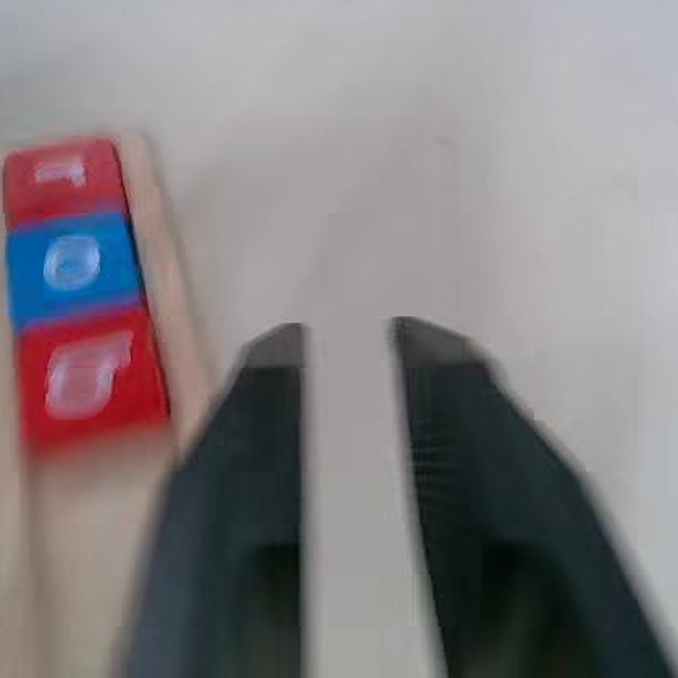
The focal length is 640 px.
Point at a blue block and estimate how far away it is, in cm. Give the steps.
Location: (71, 265)
Opposite edges: (9, 280), (133, 254)
Span in pixels = √((133 − 9)² + (280 − 254)²) = 127 px
True span ≈ 3.0 cm
Distance = focal length × true span ÷ span in pixels = 640 × 3.0 ÷ 127 = 15.1 cm
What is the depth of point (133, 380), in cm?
13.7
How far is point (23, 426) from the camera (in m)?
0.14
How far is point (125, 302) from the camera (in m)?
0.15
